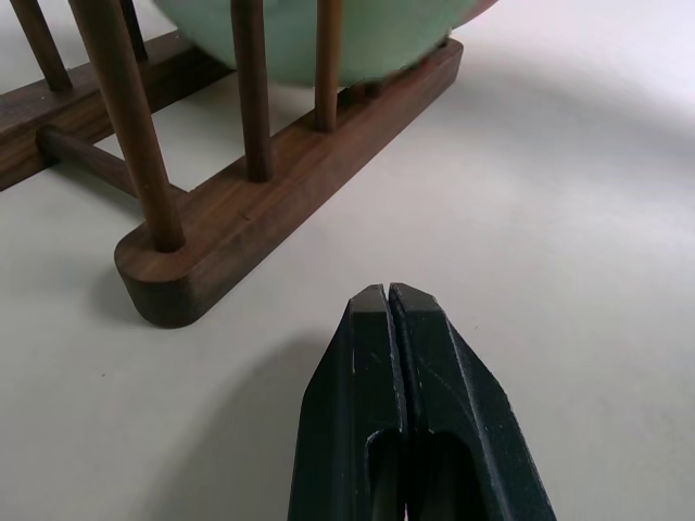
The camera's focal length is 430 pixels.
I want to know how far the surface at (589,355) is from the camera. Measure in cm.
12.5 centimeters.
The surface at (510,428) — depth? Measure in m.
0.061 meters.
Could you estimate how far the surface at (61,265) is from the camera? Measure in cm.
12.9 centimeters.
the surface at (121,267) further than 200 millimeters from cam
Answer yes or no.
No.
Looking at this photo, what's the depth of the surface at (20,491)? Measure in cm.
8.8 centimeters.
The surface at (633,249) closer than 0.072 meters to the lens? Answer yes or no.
No.
